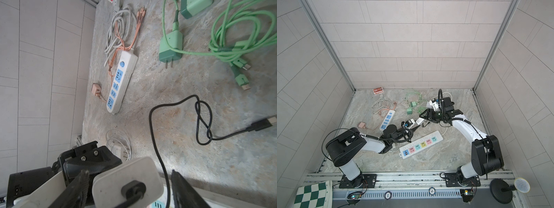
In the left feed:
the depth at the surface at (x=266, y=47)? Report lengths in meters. The depth is 0.174 meters.
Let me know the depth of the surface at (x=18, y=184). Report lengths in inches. 6.3 inches from the camera.
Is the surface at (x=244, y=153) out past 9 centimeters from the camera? Yes.
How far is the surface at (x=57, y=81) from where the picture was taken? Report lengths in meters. It's 0.612 meters away.
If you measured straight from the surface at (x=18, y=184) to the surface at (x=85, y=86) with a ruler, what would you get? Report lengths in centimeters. It's about 60.9 centimeters.
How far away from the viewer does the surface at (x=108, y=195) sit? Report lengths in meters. Looks like 0.081 meters.
